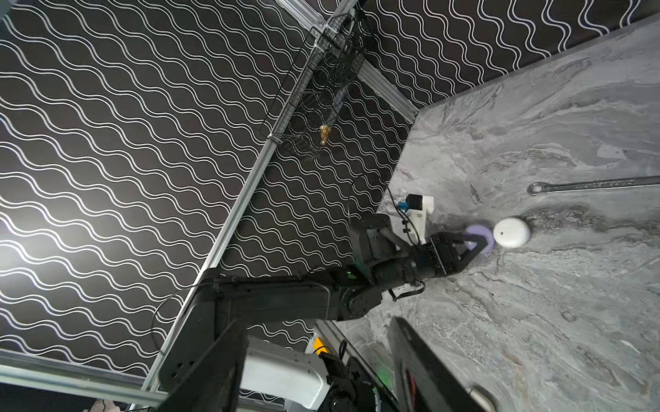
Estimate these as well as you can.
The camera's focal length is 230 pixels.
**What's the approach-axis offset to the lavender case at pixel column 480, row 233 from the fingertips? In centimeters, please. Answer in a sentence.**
The along-axis distance from the fingertips to the lavender case at pixel column 480, row 233 works out to 28.5 centimeters.

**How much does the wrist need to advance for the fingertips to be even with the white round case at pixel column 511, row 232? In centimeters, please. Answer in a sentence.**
In the gripper's forward direction, the gap from the tips to the white round case at pixel column 511, row 232 measures 25.3 centimeters.

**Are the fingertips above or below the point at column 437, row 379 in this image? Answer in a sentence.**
In the image, the fingertips are above the point at column 437, row 379.

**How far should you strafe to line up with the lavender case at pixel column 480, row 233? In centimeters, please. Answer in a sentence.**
Measured sideways from the fingers, the position of the lavender case at pixel column 480, row 233 is 30.2 centimeters right.

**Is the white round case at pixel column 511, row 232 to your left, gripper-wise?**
nope

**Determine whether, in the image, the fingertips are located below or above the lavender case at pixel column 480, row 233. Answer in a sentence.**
In the image, the fingertips are below the lavender case at pixel column 480, row 233.

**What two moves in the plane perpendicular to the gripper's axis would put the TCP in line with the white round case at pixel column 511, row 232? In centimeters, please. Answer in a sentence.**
The sideways and vertical offset from the gripper's axis to the white round case at pixel column 511, row 232 is 32.5 centimeters right and 12.8 centimeters down.

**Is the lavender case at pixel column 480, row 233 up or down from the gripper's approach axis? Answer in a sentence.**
In the end effector's frame, pointing straight at the lavender case at pixel column 480, row 233 requires the gripper to move down.

